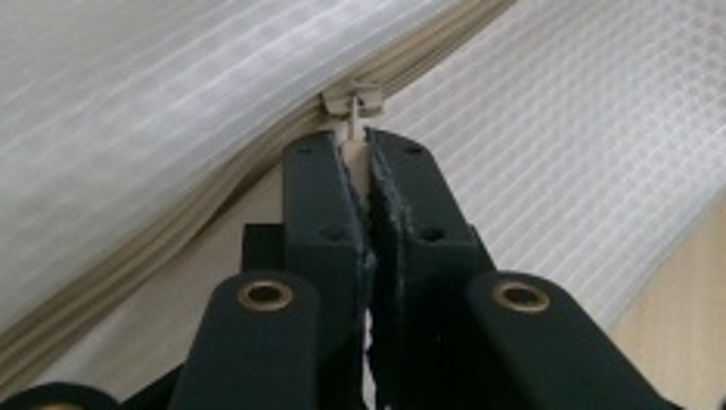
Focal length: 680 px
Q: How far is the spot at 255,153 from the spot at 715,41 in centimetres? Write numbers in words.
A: eleven centimetres
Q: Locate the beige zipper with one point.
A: 501,7
